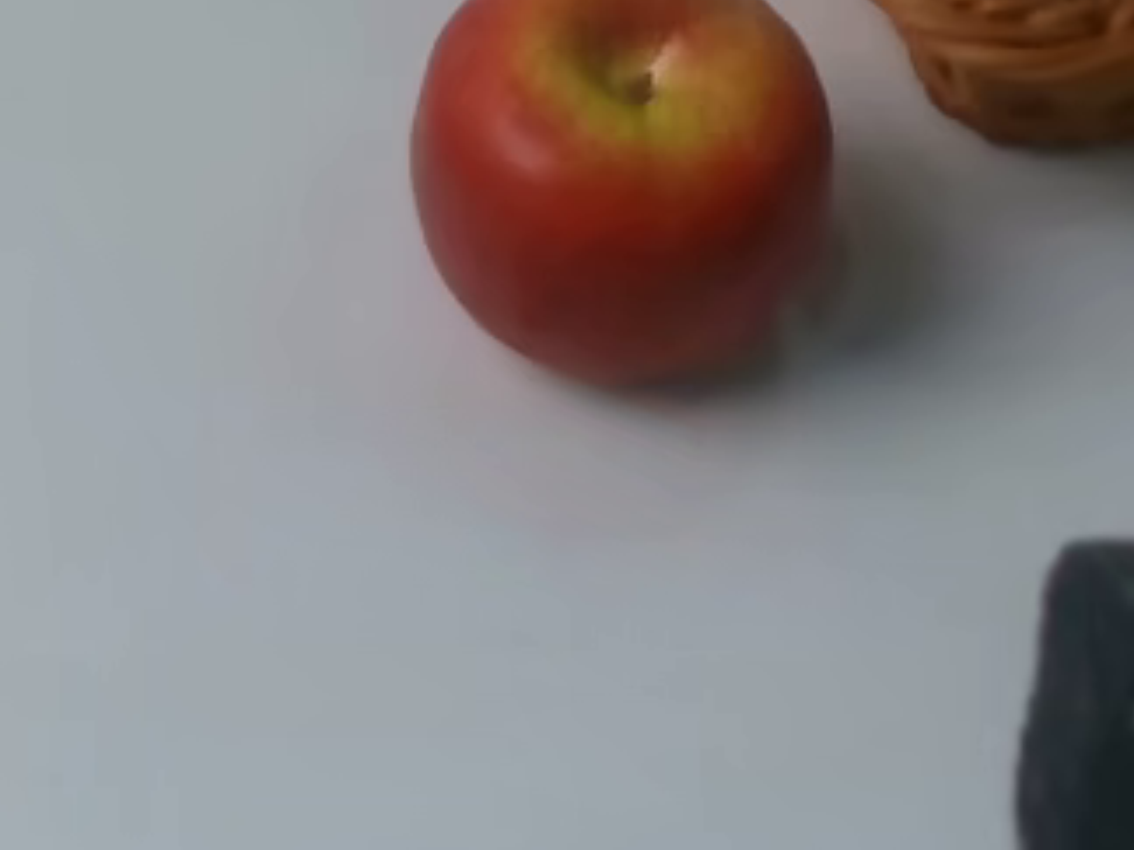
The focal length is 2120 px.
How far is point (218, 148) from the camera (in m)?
0.48
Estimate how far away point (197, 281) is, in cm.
45.7
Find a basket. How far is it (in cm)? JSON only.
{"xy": [1128, 89], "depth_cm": 42.1}
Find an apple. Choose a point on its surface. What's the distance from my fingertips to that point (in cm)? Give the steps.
Where the fingertips would meet: pixel (330, 634), depth ≈ 12.4 cm
Apple: pixel (621, 162), depth ≈ 39.0 cm
Forward = object depth − fingertip depth = 39.0 − 12.4 = 26.6 cm
Right of the fingertips ≈ 6.1 cm
Down from the fingertips ≈ -2.2 cm
Straight-line distance = √(forward² + right² + down²) = √(26.6² + 6.1² + (-2.2)²) = 27.4 cm
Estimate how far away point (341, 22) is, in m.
0.50
